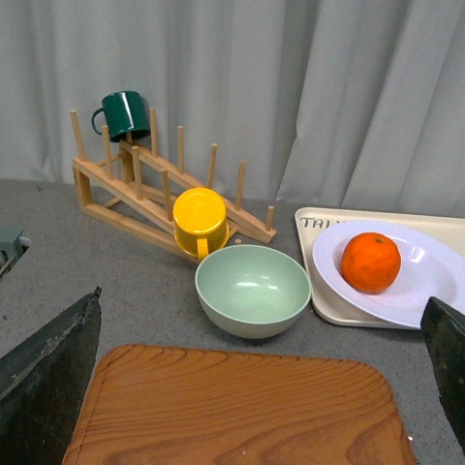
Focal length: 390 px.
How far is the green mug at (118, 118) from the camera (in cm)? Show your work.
Actual size ~ 7.4 cm
Opposite edges: (112, 93), (123, 138)
Apparent size = sqrt((123 - 112)**2 + (138 - 93)**2) = 46 px
Distance from the camera = focal length * actual size / apparent size = 390 * 7.4 / 46 = 62.7 cm
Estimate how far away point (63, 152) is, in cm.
72.5
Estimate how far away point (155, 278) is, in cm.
53.9
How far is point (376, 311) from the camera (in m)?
0.477
